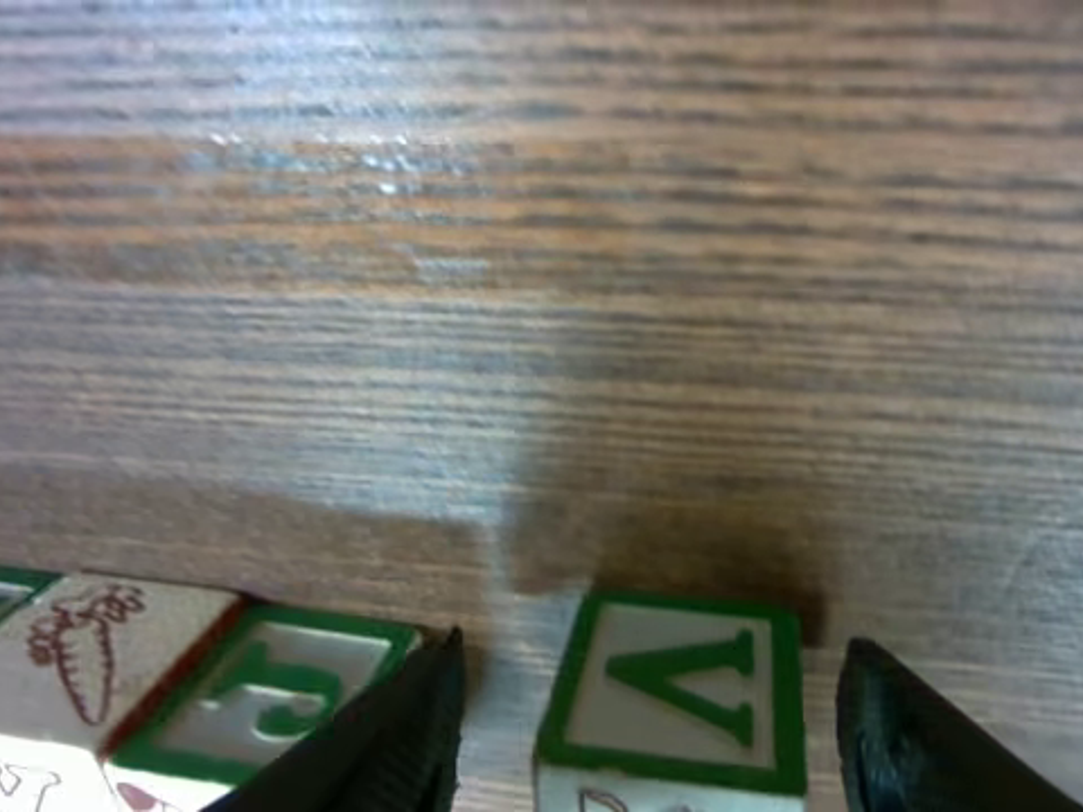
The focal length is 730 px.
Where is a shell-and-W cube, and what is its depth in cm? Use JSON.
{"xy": [671, 734], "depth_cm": 8.1}
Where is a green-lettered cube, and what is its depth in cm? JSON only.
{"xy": [294, 662], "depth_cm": 10.4}
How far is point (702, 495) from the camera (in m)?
0.094
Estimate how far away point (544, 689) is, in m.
0.113
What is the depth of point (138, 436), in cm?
10.3
